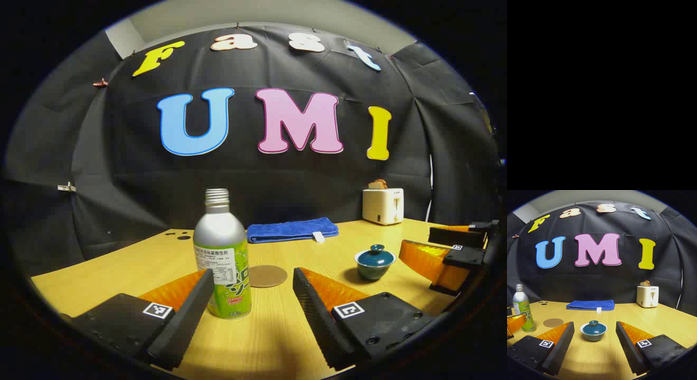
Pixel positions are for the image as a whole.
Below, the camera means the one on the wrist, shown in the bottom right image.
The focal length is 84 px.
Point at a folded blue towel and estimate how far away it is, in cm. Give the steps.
Pixel: (591, 305)
Endpoints: (566, 305), (614, 305)
Apparent size = 614 - 566 = 48 px
Actual size ≈ 35.2 cm
Distance = focal length · actual size / apparent size = 84 · 35.2 / 48 = 61.6 cm
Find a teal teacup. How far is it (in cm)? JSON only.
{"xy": [594, 331], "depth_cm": 20.4}
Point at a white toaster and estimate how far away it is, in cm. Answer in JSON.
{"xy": [647, 296], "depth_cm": 48.0}
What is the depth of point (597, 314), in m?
0.47
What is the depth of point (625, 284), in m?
0.67
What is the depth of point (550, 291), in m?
0.74
